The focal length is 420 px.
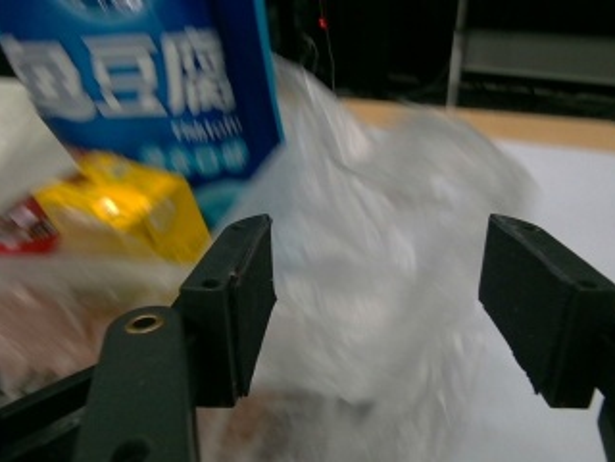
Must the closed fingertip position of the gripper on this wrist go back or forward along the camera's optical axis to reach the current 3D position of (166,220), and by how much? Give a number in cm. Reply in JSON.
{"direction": "forward", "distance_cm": 8.8}

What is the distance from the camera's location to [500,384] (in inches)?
8.29

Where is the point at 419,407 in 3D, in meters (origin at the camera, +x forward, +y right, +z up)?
(0.203, 0.056, -0.087)

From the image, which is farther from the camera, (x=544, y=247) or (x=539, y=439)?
(x=539, y=439)

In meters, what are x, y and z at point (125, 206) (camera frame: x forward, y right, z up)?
(0.190, -0.079, 0.011)

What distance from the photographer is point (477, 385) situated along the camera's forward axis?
8.33 inches

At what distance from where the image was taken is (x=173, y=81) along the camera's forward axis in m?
0.207

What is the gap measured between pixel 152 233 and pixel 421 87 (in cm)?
190.6

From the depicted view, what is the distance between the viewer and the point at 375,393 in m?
0.207

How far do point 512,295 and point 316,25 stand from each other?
200.2 centimetres

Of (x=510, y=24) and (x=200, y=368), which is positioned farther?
(x=510, y=24)

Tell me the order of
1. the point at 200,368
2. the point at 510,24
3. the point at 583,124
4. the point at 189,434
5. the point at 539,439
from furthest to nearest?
the point at 510,24 → the point at 583,124 → the point at 539,439 → the point at 200,368 → the point at 189,434

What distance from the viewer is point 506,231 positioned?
8.9 centimetres

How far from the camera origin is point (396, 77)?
6.419 ft

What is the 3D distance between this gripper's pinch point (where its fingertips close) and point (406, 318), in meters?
0.131

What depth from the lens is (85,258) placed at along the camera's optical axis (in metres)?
0.207

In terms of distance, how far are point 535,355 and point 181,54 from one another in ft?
0.633

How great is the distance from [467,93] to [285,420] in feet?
6.422

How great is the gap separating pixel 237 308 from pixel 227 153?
16.4 centimetres

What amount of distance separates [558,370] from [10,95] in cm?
53.0

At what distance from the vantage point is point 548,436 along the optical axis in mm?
189

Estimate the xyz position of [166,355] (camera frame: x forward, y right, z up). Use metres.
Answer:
(0.062, -0.020, -0.018)

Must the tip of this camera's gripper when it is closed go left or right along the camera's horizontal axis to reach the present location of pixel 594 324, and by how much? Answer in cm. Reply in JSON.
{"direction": "right", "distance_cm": 3.2}

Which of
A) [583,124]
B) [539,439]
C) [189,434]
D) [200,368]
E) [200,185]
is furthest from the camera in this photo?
[583,124]

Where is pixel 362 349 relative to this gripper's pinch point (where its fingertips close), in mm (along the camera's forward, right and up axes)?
(107, 11, -56)

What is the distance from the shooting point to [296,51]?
6.133 ft

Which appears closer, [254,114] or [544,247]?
[544,247]
